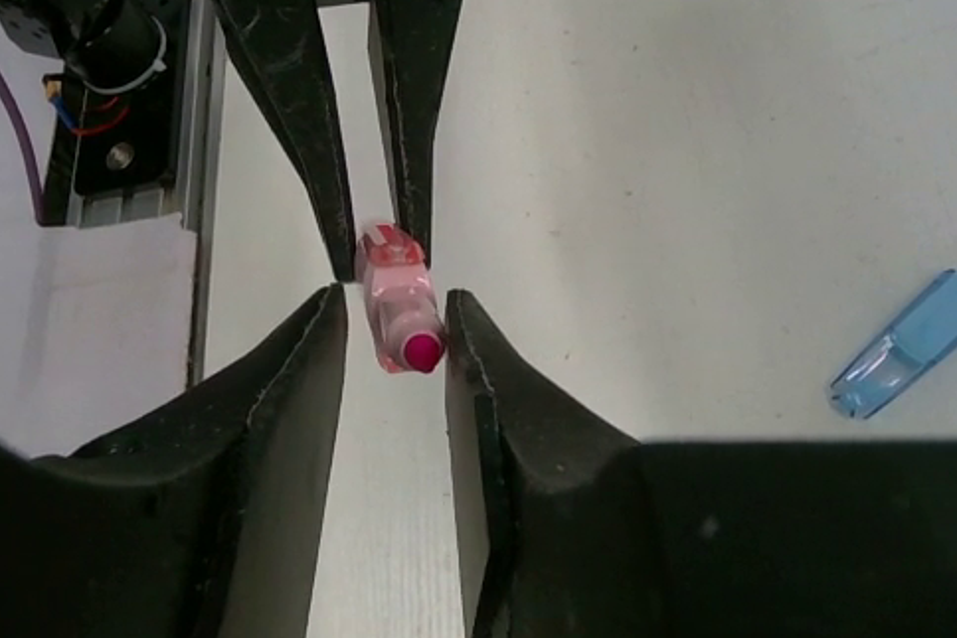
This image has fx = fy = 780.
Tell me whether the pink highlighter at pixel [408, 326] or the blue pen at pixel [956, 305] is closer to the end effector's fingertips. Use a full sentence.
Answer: Of the pink highlighter at pixel [408, 326] and the blue pen at pixel [956, 305], the manipulator's fingertips sit nearer to the pink highlighter.
